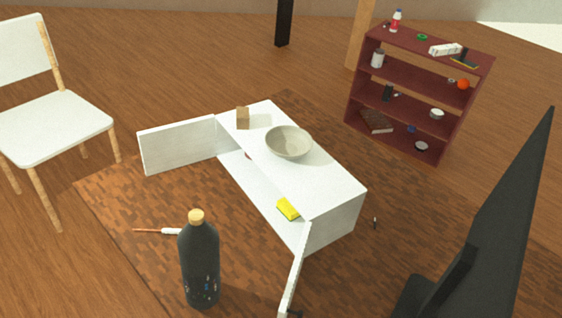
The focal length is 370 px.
Q1. Would you say the point at (4, 236) or the screwdriver near (163, 230) is farther from the camera?
A1. The point at (4, 236)

Q2. Would you say the point at (354, 239) or the bottle near (199, 261) is farther from the camera?
A2. The point at (354, 239)

Q3. Would you say the bowl near (288, 142) or the point at (457, 59) is farther from the camera?
A3. The point at (457, 59)

